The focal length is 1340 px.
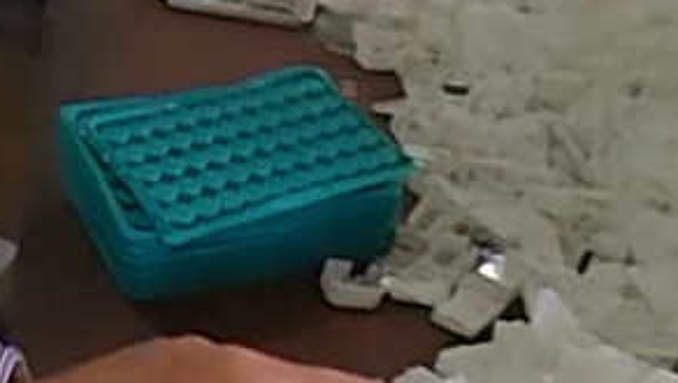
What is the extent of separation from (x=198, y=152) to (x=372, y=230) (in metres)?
0.088

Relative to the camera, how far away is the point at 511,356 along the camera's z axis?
0.548 meters

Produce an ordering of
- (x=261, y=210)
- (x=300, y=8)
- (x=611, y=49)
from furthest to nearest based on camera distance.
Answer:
1. (x=300, y=8)
2. (x=611, y=49)
3. (x=261, y=210)

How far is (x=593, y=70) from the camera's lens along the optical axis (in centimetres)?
76.3

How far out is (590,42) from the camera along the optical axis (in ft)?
2.513

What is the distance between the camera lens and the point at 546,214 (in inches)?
26.50

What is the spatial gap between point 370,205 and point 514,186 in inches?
4.22

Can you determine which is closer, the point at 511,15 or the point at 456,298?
the point at 456,298

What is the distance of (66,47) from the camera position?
0.906 meters

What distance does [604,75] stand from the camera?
0.755 meters

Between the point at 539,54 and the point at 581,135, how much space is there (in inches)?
3.44

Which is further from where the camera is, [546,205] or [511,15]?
[511,15]

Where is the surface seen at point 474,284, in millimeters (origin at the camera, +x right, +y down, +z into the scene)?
(61, 42, 613)

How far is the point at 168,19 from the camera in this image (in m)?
0.849

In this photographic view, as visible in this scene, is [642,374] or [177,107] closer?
[642,374]

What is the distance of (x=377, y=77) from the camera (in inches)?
30.95

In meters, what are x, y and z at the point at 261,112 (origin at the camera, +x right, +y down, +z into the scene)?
(-0.037, -0.037, 0.627)

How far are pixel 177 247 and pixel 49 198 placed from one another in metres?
1.071

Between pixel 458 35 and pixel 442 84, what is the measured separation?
0.040 m

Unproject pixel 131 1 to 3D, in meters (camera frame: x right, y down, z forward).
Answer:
(-0.133, -0.123, 0.850)

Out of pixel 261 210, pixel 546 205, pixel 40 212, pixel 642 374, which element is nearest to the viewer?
pixel 642 374

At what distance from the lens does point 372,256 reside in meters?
0.619

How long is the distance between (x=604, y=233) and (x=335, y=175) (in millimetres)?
152
